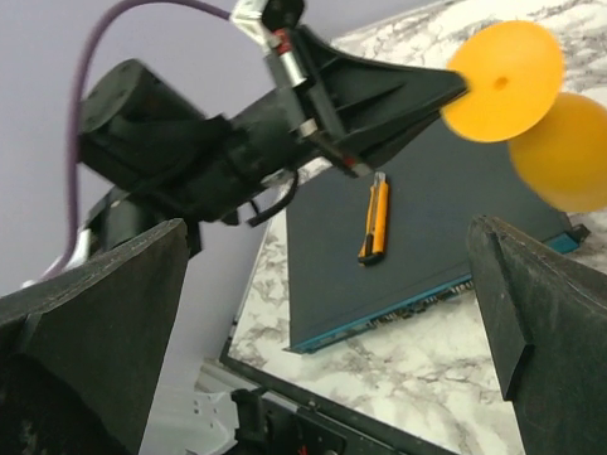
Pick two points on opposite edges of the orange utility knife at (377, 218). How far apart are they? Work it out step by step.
True span ~ 13.8 cm
Endpoints: (369, 265), (386, 176)
Span in pixels = sqrt((386 - 369)**2 + (265 - 176)**2) = 91 px
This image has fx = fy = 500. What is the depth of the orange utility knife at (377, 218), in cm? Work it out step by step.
Distance from the camera = focal length * true span / span in pixels = 500 * 13.8 / 91 = 75.8 cm
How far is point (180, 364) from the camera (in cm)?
91.6
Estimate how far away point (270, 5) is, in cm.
35.7
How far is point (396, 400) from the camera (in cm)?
64.9
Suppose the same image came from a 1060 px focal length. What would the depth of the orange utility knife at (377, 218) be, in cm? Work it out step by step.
Distance from the camera = focal length * true span / span in pixels = 1060 * 13.8 / 91 = 160.7 cm
